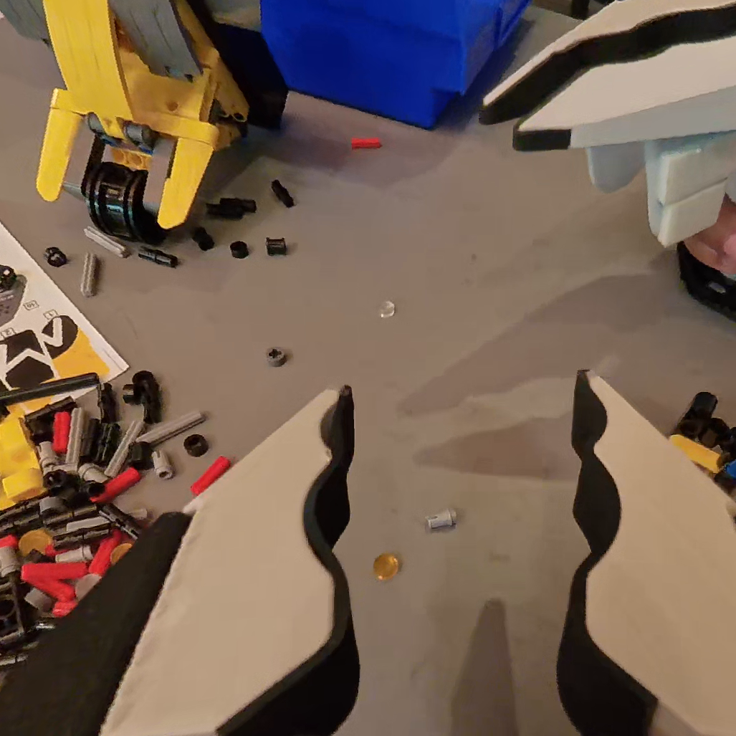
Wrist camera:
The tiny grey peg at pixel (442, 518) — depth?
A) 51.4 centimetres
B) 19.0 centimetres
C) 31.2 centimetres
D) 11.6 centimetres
B) 19.0 centimetres
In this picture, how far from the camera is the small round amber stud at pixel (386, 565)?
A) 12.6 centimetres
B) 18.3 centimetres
B) 18.3 centimetres
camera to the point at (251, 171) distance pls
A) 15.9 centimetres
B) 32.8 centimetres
B) 32.8 centimetres
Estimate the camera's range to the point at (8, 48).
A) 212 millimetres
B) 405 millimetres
B) 405 millimetres
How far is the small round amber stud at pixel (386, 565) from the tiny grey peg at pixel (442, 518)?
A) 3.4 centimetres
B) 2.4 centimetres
B) 2.4 centimetres
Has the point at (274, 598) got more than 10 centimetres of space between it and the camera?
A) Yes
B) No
B) No
